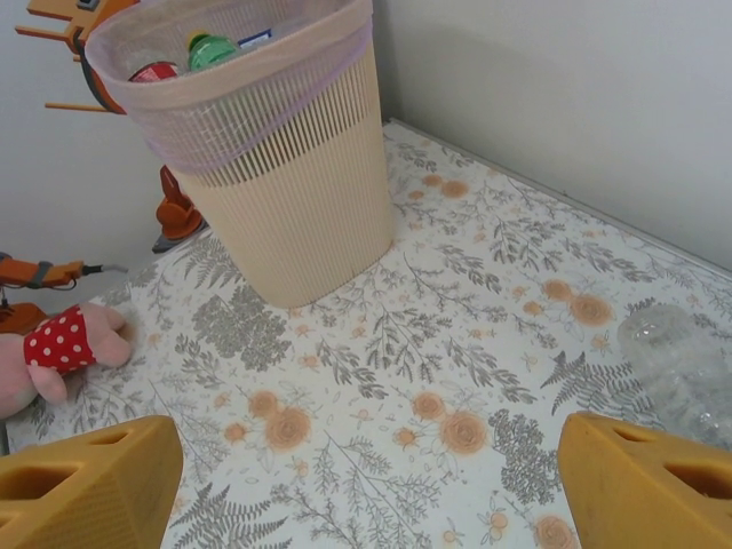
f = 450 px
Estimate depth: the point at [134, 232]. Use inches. Roughly 28 inches.
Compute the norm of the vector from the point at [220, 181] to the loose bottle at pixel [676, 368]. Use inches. Roughly 18 inches in a straight line.
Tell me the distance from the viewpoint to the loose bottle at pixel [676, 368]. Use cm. Around 42 centimetres.
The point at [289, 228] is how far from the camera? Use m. It's about 0.47 metres away.
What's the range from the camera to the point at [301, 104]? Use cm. Its depth is about 38 centimetres.
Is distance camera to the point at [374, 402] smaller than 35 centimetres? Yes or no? no
